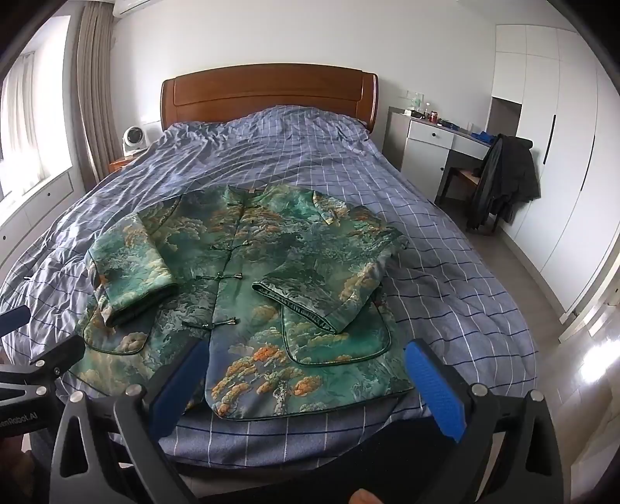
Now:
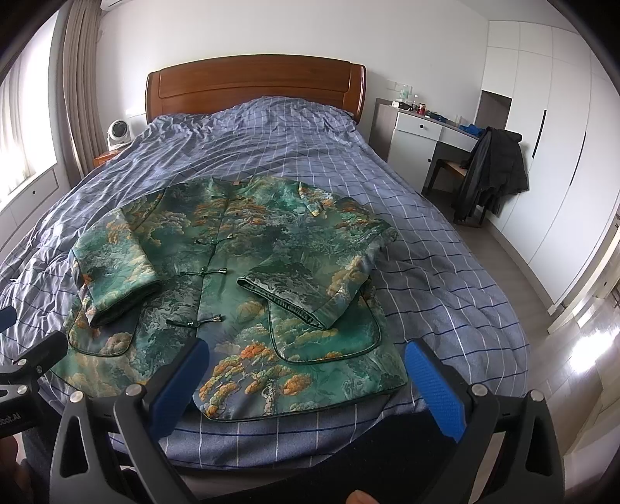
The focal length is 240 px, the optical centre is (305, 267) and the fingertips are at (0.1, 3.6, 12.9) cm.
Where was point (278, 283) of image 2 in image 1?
[292, 288]
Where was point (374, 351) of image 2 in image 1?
[384, 355]
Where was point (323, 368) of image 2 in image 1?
[333, 371]
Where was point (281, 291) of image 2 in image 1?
[295, 296]
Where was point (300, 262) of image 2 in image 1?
[313, 269]
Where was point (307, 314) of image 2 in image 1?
[319, 318]
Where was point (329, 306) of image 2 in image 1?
[340, 311]
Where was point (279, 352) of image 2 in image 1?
[291, 354]
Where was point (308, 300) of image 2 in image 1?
[320, 305]
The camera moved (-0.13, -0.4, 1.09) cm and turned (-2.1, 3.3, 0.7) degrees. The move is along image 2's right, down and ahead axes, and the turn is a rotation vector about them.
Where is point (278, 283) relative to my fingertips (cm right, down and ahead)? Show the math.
Match in image 1: (292, 288)
Lens distortion: small
Without the rotation = (292, 288) rotated by (2.1, -3.3, -0.7) degrees = (278, 279)
Shift in y = 279 − 283 = -4 px, too small to triangulate
Depth ≈ 31.3 cm
Right of the camera = (x − centre x) × depth / focal length = (278 − 305) × 31.3 / 240 = -3.5 cm
Down from the camera = (y − centre y) × depth / focal length = (283 − 267) × 31.3 / 240 = 2.1 cm
Offset = (right, down, depth) − fingertips = (-3.5, 2.1, 31.3) − (0.1, 3.6, 12.9) = (-3.6, -1.5, 18.4) cm
Between the fingers? no
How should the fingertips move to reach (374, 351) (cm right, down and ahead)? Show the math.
Match in image 1: (384, 355)
Lens distortion: small
Without the rotation = (384, 355) rotated by (2.1, -3.3, -0.7) degrees = (369, 343)
Shift in y = 343 − 351 = -8 px, too small to triangulate
Depth ≈ 27.1 cm
Right of the camera ≈ 8.3 cm
Down from the camera ≈ 10.2 cm
Offset = (right, down, depth) − fingertips = (8.3, 10.2, 27.1) − (0.1, 3.6, 12.9) = (8.2, 6.6, 14.2) cm
Between the fingers? no
